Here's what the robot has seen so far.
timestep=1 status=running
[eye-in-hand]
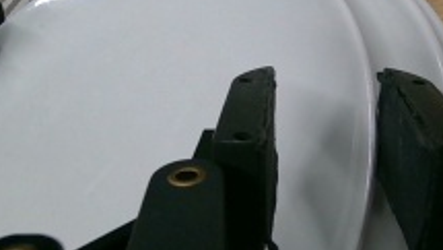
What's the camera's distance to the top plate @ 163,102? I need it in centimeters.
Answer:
18 cm
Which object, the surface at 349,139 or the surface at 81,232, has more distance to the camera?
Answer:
The surface at 81,232
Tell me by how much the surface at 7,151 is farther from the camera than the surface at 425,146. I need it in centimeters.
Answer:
13 cm
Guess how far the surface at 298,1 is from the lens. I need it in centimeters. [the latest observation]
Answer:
15 cm
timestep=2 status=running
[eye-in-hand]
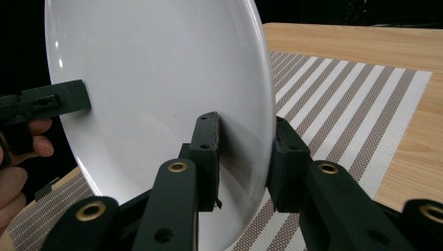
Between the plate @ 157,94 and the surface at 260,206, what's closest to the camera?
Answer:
The plate @ 157,94
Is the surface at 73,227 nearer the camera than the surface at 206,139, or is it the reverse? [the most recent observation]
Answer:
The surface at 73,227
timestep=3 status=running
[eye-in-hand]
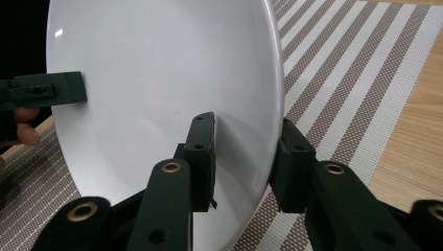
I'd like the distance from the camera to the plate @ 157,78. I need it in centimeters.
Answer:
13 cm
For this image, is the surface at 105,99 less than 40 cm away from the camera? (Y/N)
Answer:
Y
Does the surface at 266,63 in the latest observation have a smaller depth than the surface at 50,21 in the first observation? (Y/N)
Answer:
Y
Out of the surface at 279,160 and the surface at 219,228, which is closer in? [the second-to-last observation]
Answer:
The surface at 279,160
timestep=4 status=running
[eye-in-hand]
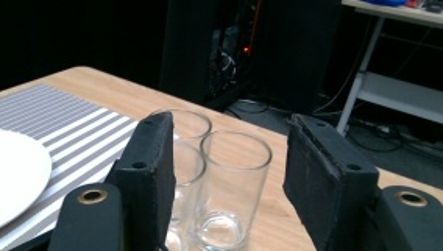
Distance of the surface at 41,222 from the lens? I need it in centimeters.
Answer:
33 cm
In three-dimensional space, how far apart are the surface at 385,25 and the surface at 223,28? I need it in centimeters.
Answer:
82 cm
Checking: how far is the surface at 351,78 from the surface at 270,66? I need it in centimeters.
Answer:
45 cm
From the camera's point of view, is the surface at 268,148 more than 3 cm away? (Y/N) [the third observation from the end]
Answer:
Y
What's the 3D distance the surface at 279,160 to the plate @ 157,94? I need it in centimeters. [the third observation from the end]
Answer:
9 cm
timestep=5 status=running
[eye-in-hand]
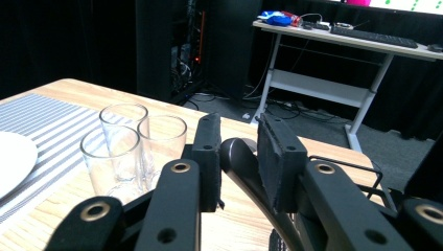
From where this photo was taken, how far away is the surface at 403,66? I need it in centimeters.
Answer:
164 cm
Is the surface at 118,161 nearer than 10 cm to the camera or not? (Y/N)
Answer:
N
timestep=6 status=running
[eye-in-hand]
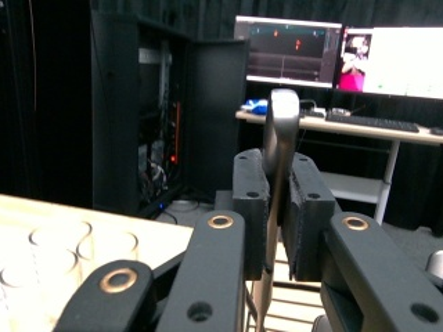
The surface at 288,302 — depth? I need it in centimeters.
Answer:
41 cm
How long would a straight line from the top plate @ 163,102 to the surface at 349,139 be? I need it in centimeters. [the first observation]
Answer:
9 cm
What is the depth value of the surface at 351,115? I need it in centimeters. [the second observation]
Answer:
26 cm
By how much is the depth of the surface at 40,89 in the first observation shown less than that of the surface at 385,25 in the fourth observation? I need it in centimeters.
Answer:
151 cm
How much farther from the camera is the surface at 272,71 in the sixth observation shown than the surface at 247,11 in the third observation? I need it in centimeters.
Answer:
166 cm
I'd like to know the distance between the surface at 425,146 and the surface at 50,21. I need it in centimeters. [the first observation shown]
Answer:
19 cm
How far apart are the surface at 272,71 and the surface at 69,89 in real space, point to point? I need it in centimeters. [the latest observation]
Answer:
105 cm
